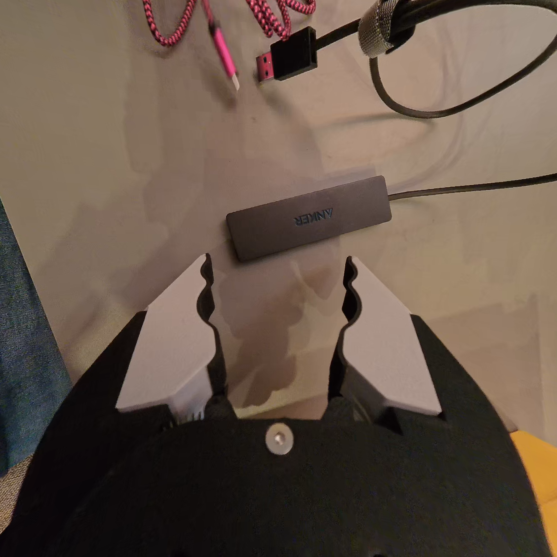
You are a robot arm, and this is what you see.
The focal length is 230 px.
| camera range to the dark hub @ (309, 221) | 0.150 meters. |
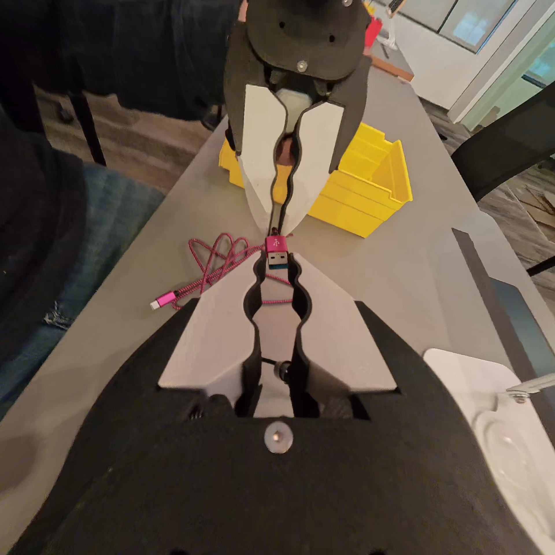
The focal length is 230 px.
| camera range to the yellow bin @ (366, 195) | 0.356 meters. |
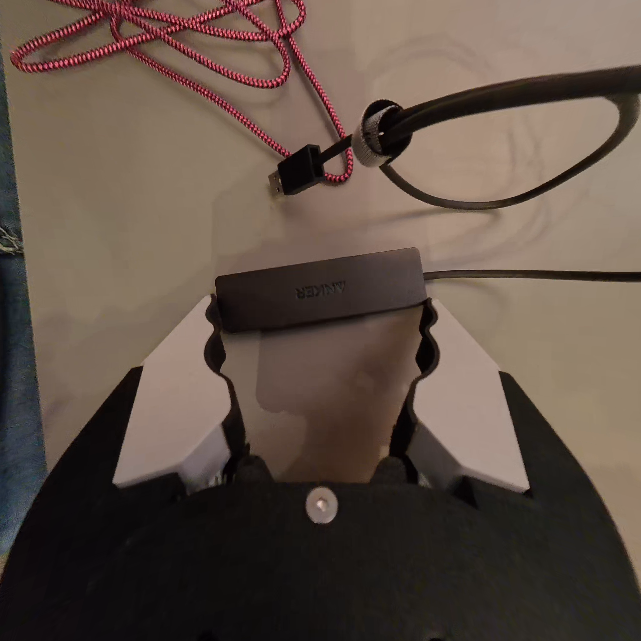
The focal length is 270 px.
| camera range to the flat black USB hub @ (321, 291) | 0.139 meters. |
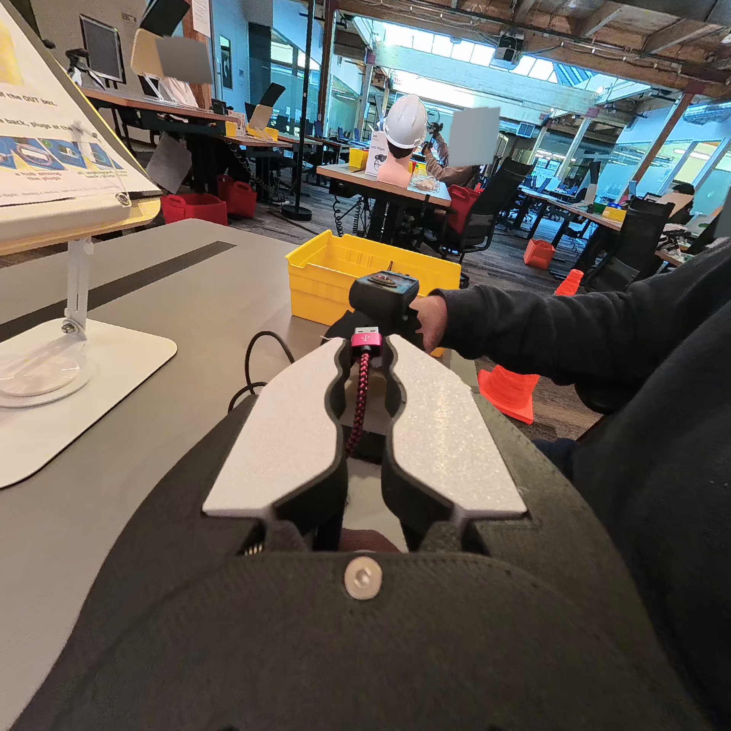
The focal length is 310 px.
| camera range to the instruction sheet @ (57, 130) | 0.282 meters. |
